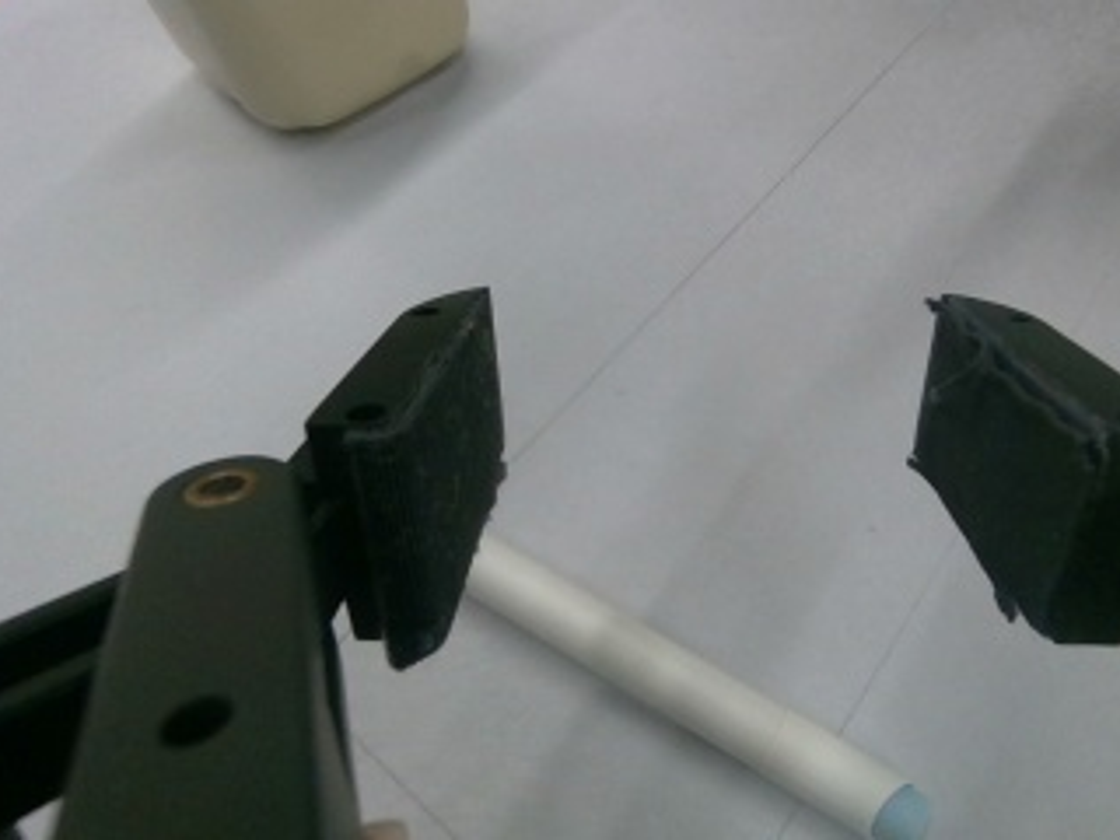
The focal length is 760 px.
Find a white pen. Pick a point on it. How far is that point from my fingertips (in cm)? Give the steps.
Where the fingertips would meet: at (695, 387), depth ≈ 10.8 cm
White pen: at (673, 687), depth ≈ 14.2 cm
Forward = object depth − fingertip depth = 14.2 − 10.8 = 3.4 cm
Right of the fingertips ≈ -0.2 cm
Down from the fingertips ≈ 5.5 cm
Straight-line distance = √(forward² + right² + down²) = √(3.4² + (-0.2)² + 5.5²) = 6.5 cm
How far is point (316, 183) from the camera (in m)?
0.230
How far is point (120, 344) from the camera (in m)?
0.200
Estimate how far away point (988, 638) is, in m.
0.154
